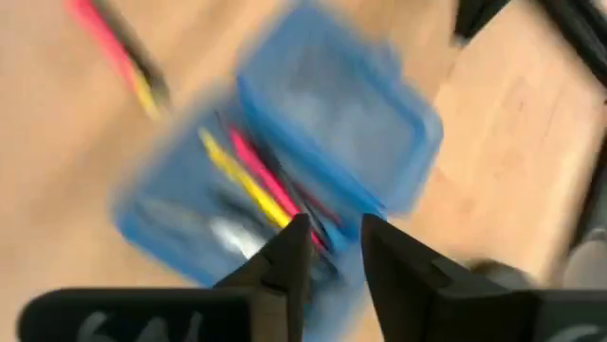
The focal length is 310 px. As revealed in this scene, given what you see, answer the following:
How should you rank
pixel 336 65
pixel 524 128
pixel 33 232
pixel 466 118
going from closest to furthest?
1. pixel 33 232
2. pixel 336 65
3. pixel 466 118
4. pixel 524 128

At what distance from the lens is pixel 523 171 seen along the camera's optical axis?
0.415 m

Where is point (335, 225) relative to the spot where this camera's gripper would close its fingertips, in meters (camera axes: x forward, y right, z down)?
(0.192, 0.019, 0.033)

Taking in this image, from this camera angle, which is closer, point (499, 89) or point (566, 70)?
point (499, 89)

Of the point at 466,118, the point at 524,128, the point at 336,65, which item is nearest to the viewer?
the point at 336,65

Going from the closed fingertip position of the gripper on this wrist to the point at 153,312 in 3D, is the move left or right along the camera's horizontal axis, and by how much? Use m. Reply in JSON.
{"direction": "left", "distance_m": 0.028}

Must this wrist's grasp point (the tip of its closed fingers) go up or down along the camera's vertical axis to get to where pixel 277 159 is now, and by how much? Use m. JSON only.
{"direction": "up", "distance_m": 0.030}

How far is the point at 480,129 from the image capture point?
386mm

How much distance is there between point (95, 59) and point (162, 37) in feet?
0.174

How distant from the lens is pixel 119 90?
241 millimetres

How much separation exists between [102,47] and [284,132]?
0.153m

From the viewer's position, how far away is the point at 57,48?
0.226m

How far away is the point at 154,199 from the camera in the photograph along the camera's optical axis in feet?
0.809

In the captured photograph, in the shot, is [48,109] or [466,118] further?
[466,118]

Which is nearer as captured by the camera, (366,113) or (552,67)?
(366,113)

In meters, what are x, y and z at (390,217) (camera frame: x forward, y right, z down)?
(0.334, 0.092, 0.048)

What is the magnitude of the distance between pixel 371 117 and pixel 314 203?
0.365 feet

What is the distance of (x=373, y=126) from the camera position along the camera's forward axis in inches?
12.75

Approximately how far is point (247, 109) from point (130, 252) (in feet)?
0.482

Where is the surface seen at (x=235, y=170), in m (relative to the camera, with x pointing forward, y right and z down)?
(0.266, -0.060, -0.002)

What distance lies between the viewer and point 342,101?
0.312 metres

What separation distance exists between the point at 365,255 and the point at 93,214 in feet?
0.744

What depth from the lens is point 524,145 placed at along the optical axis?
1.363ft

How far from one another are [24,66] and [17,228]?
0.115 m

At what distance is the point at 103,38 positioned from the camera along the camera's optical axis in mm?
236

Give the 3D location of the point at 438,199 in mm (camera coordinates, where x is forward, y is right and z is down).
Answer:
(360, 156, 32)

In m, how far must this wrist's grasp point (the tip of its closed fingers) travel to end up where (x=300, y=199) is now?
0.174
